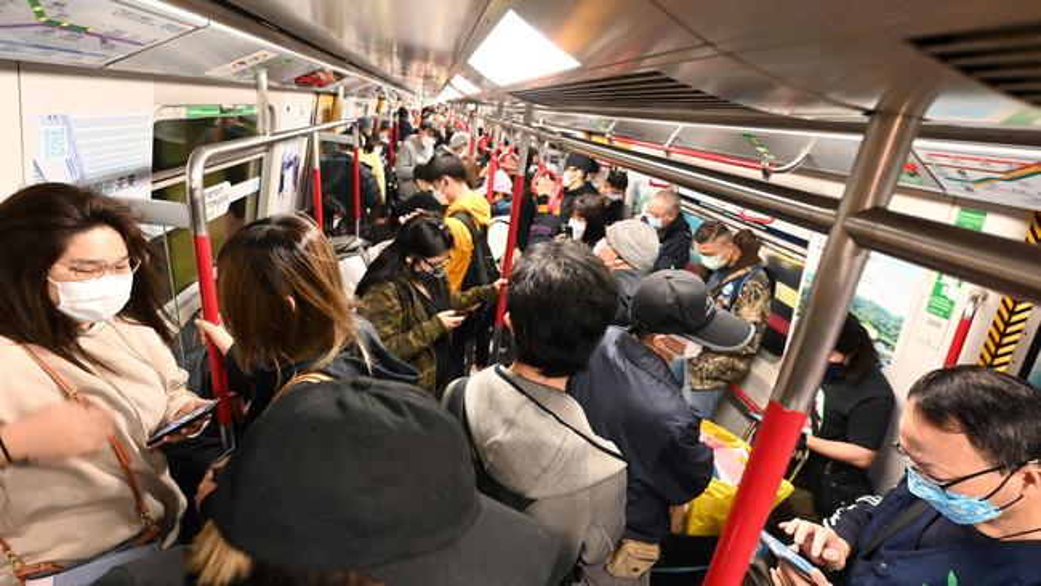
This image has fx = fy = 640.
[request] How long is the eyeglasses near (934,481), as best you can tell? Roughly is fine. Reply in plain English.
[reply] Estimated 17 centimeters.
[request] Tell me the distance between the camera and the blue surgical mask near (956,501). Roughly is fine. Reply in plain English.
[reply] Roughly 89 centimeters.
[request] What's the distance from my viewpoint to the yellow shopping bag? Roughly is fine. Reply in plain English.
[reply] The camera is 124 centimeters from the yellow shopping bag.
[request] Seen from the camera, which is farther off, the black baseball cap near (686,313) or the eyeglasses near (934,481)? Reply in plain English.
[reply] I think the black baseball cap.
